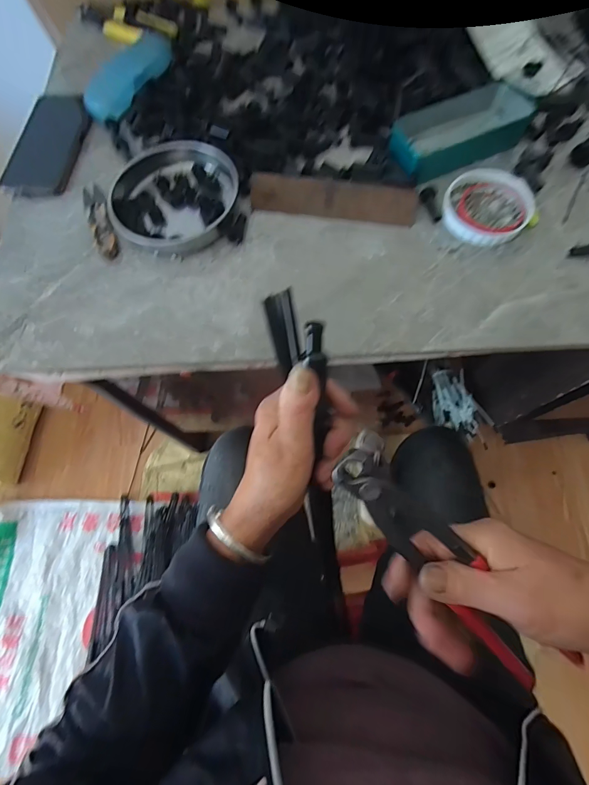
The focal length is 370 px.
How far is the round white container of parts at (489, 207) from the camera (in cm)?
40.8
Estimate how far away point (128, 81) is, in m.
0.484
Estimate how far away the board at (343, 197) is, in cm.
40.6
